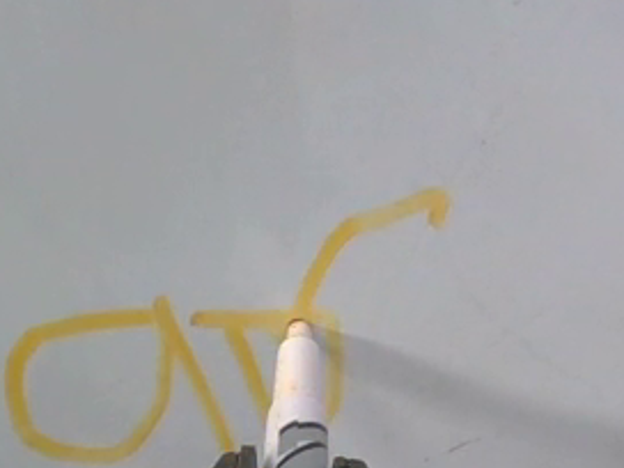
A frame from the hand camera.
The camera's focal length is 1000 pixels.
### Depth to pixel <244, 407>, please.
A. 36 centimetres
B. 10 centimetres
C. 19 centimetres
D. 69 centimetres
C. 19 centimetres

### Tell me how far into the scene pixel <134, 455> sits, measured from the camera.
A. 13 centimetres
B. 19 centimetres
B. 19 centimetres

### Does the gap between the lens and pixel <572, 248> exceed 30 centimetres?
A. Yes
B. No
B. No

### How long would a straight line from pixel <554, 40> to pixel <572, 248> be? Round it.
4 centimetres

